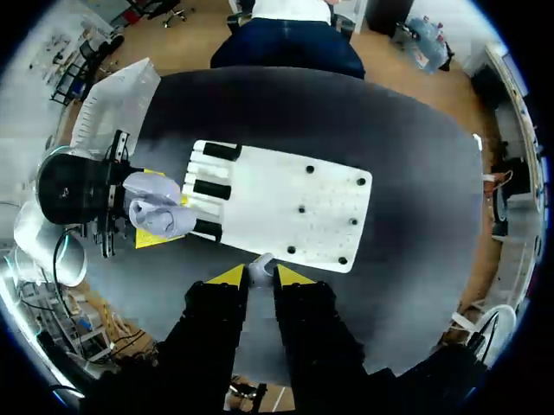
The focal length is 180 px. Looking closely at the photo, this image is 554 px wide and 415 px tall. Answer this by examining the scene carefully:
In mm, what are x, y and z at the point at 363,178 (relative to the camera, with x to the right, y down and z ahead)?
(142, -34, 245)

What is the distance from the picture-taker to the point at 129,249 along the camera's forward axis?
320 mm

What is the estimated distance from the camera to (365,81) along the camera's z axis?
0.259 meters

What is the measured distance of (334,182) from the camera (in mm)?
257

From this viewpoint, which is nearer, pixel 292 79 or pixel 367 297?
pixel 367 297

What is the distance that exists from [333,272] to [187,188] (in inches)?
10.88

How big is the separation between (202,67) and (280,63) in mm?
1042

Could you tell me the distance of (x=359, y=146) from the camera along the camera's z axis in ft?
0.852

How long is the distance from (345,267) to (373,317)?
133 millimetres

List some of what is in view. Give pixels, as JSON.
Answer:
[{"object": "small pale earbud", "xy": [260, 268]}]

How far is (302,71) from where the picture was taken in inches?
11.02

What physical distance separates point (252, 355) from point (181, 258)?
0.803 feet

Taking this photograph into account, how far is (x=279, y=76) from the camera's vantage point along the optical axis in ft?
0.939

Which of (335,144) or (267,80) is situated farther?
(267,80)

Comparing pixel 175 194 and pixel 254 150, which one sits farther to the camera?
pixel 254 150

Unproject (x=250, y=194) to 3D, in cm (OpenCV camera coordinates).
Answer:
(-2.5, -1.0, 27.5)

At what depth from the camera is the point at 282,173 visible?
270 millimetres

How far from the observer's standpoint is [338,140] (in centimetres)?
26.6
